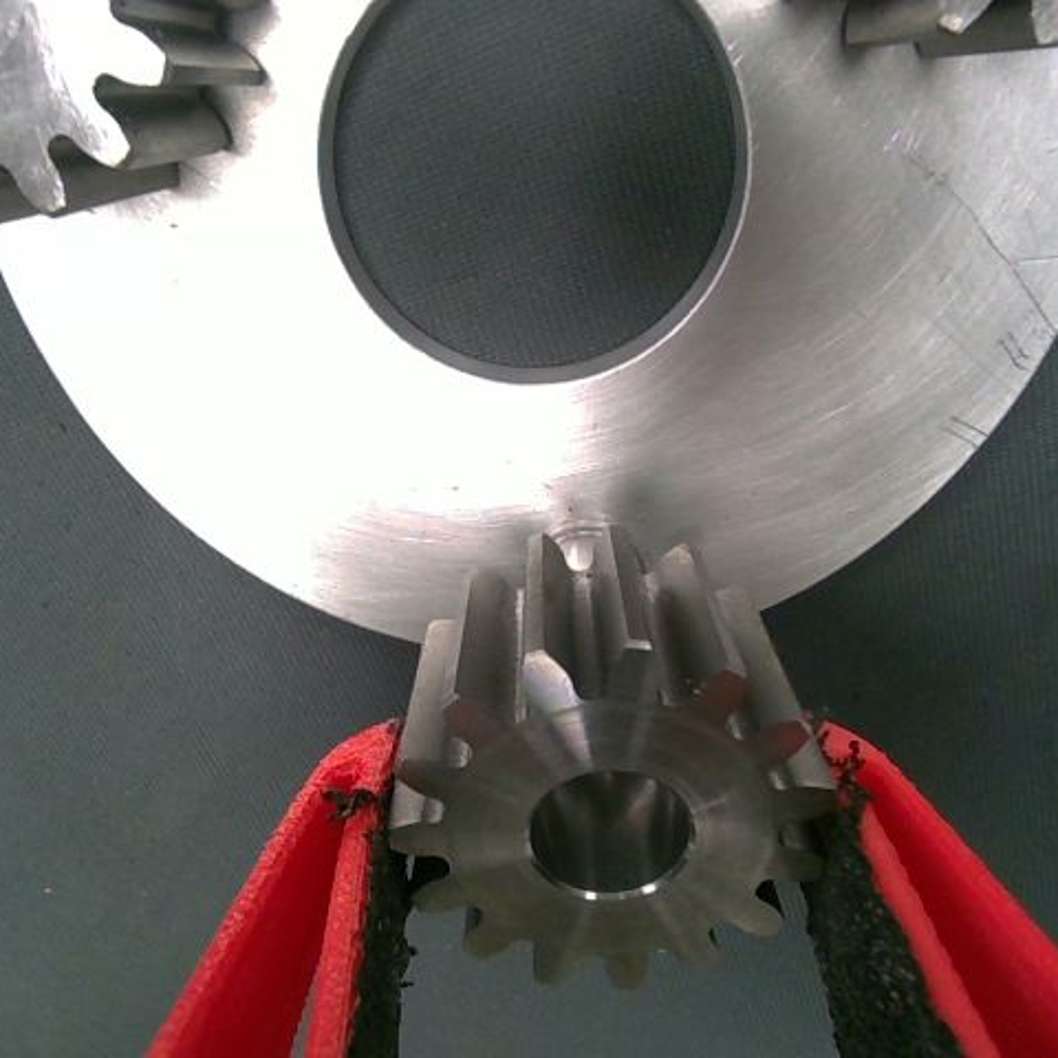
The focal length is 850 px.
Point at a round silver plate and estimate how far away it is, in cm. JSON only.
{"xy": [889, 292], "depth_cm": 10.2}
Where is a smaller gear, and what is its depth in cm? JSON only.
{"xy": [609, 765], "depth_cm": 7.6}
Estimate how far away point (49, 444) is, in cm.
12.3
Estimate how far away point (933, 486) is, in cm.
11.3
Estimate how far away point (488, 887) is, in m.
0.08
